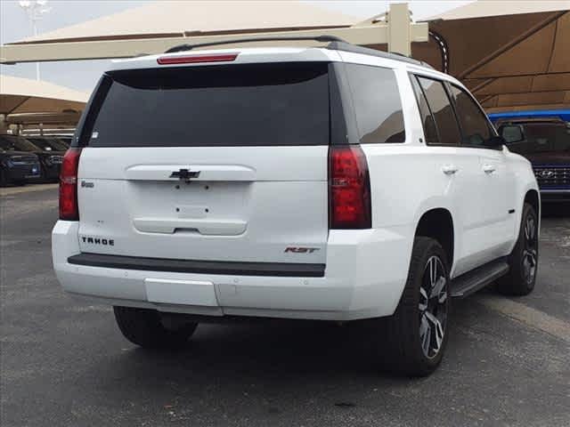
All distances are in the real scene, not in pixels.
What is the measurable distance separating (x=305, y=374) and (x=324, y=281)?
108cm

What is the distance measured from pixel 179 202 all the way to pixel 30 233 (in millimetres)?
9395

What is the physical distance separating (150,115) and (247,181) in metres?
0.73

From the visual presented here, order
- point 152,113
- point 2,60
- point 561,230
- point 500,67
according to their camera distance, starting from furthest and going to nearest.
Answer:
1. point 500,67
2. point 2,60
3. point 561,230
4. point 152,113

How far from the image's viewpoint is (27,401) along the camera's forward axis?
4.17 m

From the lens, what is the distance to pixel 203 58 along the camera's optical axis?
3936 millimetres

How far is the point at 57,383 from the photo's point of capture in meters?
4.46

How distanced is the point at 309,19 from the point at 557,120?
491 centimetres

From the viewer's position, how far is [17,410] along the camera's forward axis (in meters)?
4.05

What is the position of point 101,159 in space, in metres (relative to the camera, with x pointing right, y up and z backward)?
(-1.00, 0.29, -4.06)

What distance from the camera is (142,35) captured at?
13867 mm

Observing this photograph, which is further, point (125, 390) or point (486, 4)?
point (486, 4)

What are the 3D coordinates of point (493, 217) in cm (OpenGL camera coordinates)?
(153, -3, -546)

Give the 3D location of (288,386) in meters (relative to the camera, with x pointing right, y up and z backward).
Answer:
(0.02, -0.99, -4.27)

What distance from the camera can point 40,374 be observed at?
4.65 meters

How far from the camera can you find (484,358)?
470 centimetres

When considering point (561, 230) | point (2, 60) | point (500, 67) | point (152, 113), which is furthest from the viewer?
point (500, 67)

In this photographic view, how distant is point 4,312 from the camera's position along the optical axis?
644 cm

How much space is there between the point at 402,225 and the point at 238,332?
1996 millimetres

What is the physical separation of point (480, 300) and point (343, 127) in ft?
10.7

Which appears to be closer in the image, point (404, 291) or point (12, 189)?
point (404, 291)

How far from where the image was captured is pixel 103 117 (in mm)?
4199

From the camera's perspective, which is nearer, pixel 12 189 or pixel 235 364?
pixel 235 364
